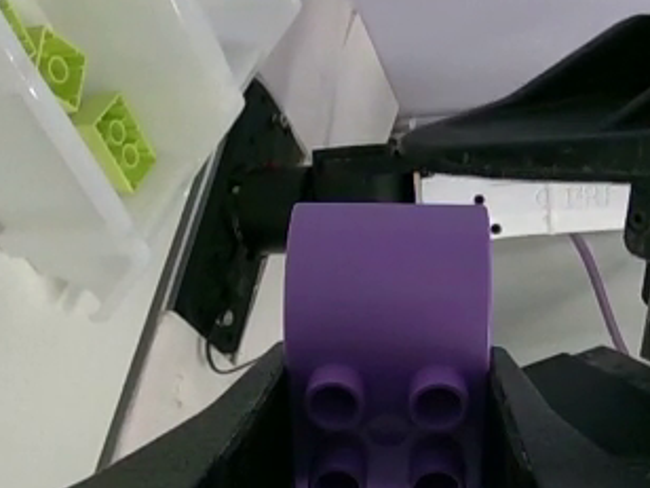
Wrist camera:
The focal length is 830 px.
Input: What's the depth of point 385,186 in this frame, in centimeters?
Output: 51.9 centimeters.
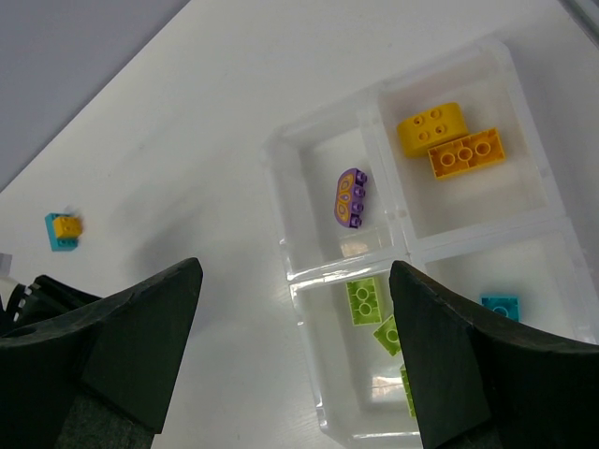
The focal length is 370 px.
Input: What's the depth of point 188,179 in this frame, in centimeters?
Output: 52.2 centimeters.
